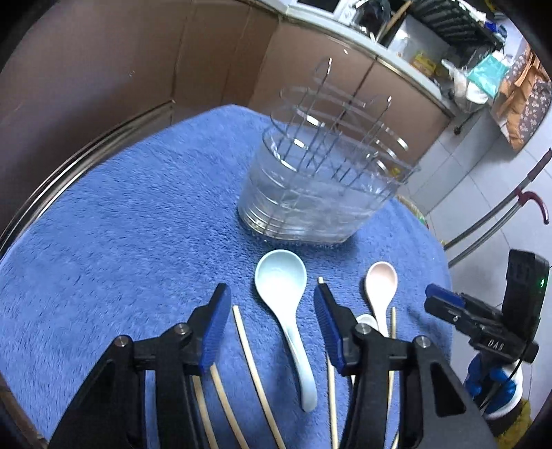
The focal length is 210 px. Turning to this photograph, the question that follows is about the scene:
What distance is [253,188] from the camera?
181mm

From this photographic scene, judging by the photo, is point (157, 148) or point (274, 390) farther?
point (157, 148)

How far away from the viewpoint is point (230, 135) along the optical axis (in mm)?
306

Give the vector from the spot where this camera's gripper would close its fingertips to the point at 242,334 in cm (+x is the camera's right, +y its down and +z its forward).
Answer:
(-2.4, 4.6, 2.2)

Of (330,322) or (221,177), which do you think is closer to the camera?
(330,322)

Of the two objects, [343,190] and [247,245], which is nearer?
[343,190]

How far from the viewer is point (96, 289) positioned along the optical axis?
0.125m

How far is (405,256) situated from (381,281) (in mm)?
114

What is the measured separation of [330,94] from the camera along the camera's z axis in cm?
77.5

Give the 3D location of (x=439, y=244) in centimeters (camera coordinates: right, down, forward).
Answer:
(37.2, 2.7, 36.7)

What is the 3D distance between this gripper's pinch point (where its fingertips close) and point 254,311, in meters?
0.054

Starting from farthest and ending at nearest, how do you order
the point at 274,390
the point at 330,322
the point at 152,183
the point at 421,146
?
the point at 421,146 → the point at 152,183 → the point at 274,390 → the point at 330,322

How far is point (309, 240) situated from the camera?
22.0 centimetres

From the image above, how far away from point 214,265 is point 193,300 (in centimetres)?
3.8

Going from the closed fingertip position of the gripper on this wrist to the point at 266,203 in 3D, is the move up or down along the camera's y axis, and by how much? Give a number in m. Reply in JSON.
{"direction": "up", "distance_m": 0.059}

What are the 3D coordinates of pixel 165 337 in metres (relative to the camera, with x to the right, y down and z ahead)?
(-0.040, 0.039, 0.064)

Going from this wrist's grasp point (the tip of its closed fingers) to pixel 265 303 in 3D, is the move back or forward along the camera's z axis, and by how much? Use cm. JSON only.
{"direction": "forward", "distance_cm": 4.8}

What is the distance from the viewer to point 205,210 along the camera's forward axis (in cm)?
21.1

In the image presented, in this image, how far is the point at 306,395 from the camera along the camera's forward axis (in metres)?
0.132

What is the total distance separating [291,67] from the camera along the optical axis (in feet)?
2.406

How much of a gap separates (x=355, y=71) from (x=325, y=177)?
34.37 inches

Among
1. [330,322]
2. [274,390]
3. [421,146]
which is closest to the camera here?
[330,322]

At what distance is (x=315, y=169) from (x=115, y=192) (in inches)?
8.09

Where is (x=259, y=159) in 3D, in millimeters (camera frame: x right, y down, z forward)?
(-11, -59, 163)

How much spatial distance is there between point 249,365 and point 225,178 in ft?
0.670

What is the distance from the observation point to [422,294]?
0.258 meters

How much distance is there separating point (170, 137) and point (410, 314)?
421mm
